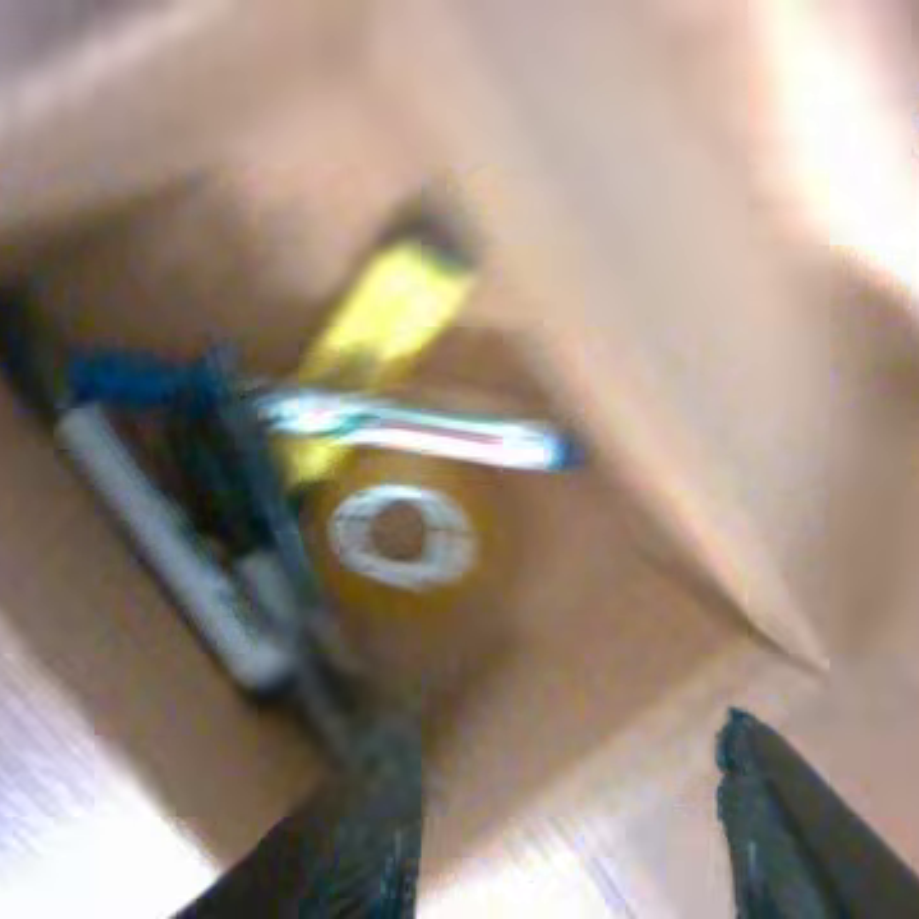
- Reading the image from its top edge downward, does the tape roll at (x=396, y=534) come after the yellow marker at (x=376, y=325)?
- yes
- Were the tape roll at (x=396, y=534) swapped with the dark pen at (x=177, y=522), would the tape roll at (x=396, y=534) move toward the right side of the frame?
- no
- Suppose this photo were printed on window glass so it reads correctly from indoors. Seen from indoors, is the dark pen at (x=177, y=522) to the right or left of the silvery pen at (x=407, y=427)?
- left
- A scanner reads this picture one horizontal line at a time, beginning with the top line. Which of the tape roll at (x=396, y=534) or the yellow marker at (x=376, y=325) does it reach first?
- the yellow marker
